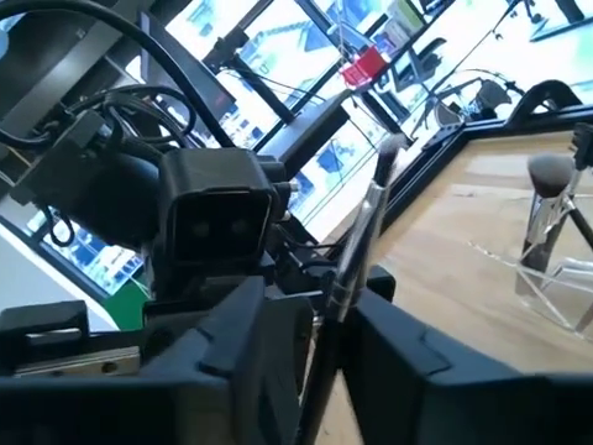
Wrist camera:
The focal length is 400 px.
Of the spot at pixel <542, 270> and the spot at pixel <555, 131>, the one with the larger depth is the spot at pixel <555, 131>.
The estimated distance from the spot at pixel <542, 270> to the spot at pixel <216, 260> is 27.5cm.
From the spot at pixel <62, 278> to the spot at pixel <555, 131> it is 348.2cm.
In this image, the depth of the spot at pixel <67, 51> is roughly 291.1cm.
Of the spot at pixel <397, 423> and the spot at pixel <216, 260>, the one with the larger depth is the spot at pixel <216, 260>.
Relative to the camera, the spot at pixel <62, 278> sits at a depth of 312.1cm.
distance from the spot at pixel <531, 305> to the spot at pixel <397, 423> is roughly 34.0cm
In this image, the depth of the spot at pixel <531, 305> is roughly 35.4cm.
